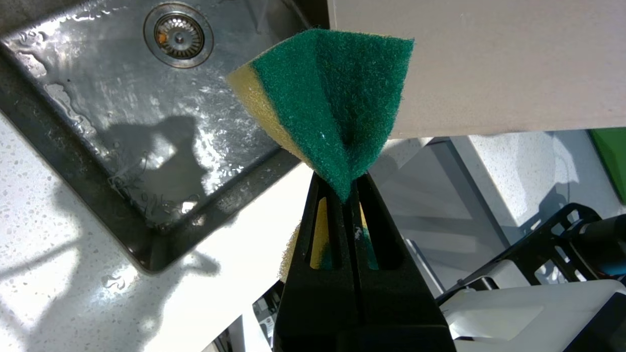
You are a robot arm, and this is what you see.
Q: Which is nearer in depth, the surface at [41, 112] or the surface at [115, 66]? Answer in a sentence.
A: The surface at [41, 112] is the nearer one.
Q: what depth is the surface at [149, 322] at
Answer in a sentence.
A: It's 35.6 centimetres away.
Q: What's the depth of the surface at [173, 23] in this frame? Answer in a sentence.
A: It's roughly 52.0 centimetres from the lens.
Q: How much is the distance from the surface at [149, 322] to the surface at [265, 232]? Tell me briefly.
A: roughly 16.1 centimetres
